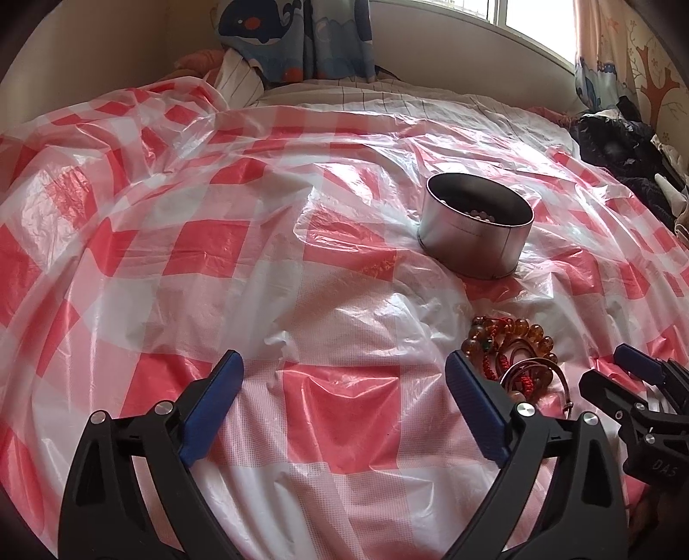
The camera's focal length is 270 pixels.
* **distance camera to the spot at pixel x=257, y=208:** 19.5 centimetres
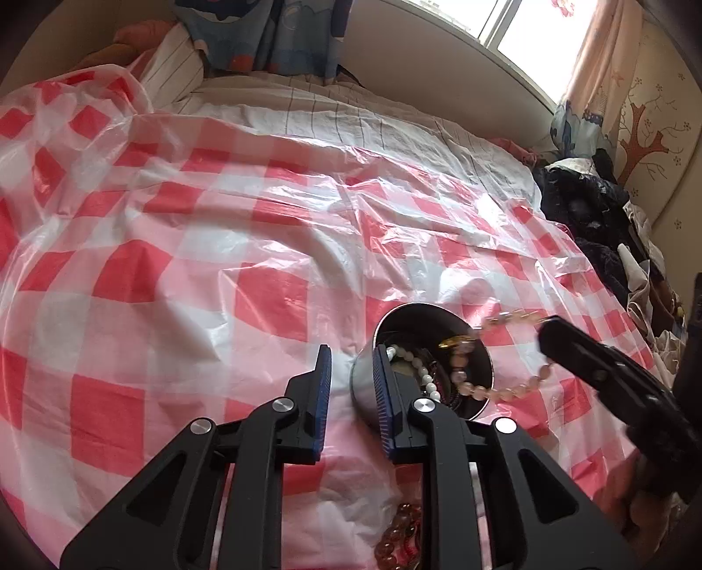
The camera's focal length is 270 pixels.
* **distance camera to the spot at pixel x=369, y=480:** 13.1 centimetres
